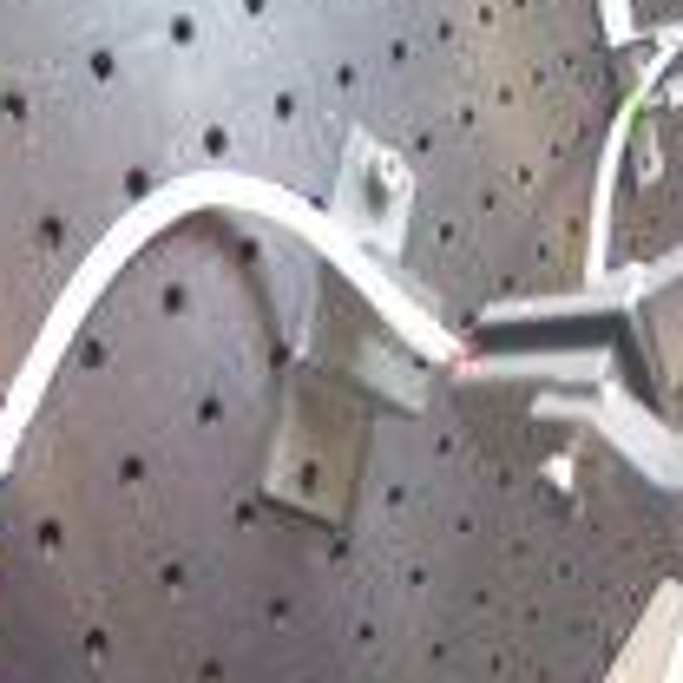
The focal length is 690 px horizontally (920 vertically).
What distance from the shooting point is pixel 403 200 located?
0.720 feet

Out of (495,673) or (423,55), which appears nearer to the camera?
(423,55)

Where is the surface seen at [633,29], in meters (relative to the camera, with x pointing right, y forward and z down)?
(0.150, 0.321, -0.122)

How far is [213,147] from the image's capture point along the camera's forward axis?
0.193 m

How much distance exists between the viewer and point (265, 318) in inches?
7.55

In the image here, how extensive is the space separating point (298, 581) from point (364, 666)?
0.118 feet

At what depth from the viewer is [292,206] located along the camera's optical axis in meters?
0.177

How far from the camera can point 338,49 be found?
20.8 centimetres

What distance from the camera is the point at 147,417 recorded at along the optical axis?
17.0 centimetres

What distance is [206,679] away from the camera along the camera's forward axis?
0.605 feet

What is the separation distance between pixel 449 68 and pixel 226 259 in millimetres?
104

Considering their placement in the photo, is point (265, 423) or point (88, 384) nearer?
point (88, 384)

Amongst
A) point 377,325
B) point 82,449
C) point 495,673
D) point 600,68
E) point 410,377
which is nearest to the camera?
point 82,449

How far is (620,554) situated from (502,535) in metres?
0.096

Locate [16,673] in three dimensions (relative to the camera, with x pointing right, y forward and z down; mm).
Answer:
(-79, 147, 60)

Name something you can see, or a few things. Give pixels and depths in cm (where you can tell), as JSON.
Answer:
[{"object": "fixture", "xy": [351, 397], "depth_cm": 19.7}, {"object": "cable", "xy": [174, 200]}]

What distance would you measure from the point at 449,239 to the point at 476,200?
0.054ft

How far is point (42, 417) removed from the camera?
15.3 centimetres
